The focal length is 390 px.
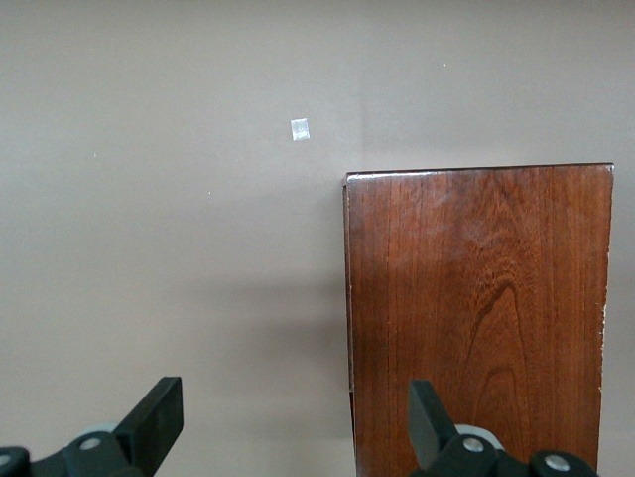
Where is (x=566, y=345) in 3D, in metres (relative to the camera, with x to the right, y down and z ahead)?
(0.249, 0.104, 0.387)

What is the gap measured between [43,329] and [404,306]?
0.58m

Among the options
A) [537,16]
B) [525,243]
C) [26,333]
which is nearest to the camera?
[525,243]

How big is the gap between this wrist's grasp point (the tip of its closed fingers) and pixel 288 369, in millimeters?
473

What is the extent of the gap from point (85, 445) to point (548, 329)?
40.8 centimetres

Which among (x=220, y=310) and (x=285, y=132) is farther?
(x=220, y=310)

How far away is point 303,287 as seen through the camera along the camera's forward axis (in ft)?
1.96

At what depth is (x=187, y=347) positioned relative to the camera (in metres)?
0.61

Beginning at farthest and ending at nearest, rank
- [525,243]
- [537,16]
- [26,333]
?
[26,333]
[537,16]
[525,243]

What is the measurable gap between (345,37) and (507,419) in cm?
52.7

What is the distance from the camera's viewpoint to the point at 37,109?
0.57 m

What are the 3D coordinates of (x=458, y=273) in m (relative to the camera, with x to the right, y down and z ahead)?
(0.137, 0.030, 0.379)

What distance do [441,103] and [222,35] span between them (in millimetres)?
331

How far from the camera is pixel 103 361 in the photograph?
61.9 cm

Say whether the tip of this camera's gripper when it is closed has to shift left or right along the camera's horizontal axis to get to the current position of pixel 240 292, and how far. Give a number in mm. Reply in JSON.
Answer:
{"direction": "left", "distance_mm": 114}

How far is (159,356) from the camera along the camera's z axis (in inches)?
24.25

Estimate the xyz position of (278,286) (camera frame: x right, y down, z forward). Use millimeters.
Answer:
(-66, 68, 597)

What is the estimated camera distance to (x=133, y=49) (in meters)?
0.56

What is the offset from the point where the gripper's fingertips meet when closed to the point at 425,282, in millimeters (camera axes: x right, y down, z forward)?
(114, -23, 216)

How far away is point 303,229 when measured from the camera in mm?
586

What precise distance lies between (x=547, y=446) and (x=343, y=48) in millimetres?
556

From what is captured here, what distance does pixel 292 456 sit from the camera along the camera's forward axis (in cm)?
63.4

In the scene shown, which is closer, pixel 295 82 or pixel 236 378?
pixel 295 82

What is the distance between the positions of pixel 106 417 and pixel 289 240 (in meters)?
0.42

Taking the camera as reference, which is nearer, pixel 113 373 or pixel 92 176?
pixel 92 176

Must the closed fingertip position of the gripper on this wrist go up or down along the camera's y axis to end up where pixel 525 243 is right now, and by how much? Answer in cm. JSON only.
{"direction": "up", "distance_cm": 6.1}

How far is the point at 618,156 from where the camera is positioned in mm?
565
